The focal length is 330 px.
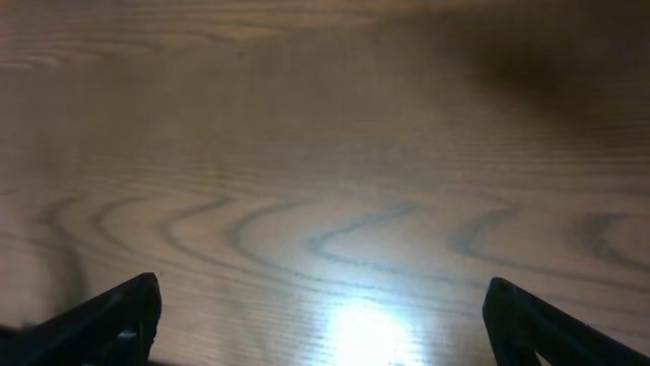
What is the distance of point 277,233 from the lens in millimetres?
350

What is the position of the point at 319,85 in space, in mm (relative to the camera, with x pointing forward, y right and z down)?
(341, -3, -99)

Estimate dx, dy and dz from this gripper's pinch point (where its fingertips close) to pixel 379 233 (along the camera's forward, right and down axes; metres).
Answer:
(0.223, 0.055, 0.015)

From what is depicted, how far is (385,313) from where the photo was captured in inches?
12.33

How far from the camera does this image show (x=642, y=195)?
255 millimetres

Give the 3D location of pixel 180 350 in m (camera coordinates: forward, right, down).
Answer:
(0.385, -0.167, 0.199)

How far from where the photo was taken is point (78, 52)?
1.479 ft

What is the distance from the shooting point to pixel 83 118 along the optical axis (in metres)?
0.44

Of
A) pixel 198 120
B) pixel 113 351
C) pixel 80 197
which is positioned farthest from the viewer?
pixel 80 197

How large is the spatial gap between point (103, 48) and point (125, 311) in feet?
1.58

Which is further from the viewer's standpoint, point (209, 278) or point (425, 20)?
point (209, 278)

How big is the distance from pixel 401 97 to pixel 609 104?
166 mm

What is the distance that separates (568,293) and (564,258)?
2.8 cm

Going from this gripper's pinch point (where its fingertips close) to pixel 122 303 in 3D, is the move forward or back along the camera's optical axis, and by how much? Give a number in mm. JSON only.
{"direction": "back", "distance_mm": 17}

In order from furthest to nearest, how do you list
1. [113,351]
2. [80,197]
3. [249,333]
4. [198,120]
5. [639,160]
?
[80,197], [198,120], [249,333], [639,160], [113,351]

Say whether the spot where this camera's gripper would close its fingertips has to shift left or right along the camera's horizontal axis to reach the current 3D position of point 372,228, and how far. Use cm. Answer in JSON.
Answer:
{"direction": "right", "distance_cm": 4.9}

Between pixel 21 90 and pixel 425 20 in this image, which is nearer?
pixel 425 20

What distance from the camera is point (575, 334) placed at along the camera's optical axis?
2.51 inches

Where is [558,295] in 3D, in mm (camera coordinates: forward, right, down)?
(270, 196, 94)

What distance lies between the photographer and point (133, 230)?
411 mm

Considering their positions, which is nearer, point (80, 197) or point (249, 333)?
point (249, 333)

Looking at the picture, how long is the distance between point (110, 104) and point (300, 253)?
1.059ft

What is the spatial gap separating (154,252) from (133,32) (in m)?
0.28

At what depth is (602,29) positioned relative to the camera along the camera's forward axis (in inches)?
10.50

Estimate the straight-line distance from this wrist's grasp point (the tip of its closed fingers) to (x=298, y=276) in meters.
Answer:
0.26

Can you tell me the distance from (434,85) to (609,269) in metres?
0.21

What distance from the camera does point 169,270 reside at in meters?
0.39
